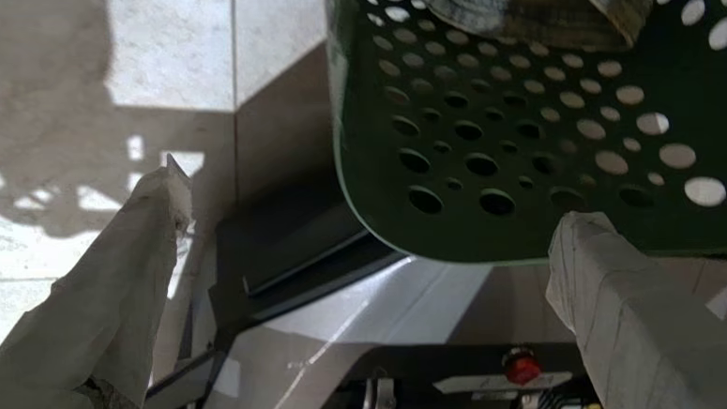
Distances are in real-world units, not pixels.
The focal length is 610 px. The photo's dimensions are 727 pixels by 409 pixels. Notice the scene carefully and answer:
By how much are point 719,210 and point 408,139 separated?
6.57 inches

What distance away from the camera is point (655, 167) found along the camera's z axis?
0.361m

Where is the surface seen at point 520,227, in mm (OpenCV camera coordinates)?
(77, 12, 313)

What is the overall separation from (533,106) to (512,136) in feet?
0.124

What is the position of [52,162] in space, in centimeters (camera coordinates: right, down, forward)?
(-31.0, -4.2, 58.1)

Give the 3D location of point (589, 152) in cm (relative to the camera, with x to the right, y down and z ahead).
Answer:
(13.0, -2.9, 36.8)

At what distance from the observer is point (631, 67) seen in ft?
1.405

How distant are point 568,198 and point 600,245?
0.235 metres

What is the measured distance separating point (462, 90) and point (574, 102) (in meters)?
0.071

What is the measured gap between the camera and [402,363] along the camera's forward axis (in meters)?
0.452

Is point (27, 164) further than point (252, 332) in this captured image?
Yes

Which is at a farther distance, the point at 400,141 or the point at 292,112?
the point at 292,112

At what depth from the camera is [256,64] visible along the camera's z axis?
55.8 centimetres

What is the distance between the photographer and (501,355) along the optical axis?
0.462 m

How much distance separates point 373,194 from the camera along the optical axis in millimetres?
294

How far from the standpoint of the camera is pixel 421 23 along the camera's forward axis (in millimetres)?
456

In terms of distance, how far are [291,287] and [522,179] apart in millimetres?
168

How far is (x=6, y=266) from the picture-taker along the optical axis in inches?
25.64

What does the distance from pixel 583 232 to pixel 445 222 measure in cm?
18.7

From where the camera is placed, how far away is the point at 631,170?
0.358 m

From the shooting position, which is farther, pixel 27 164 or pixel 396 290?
pixel 27 164
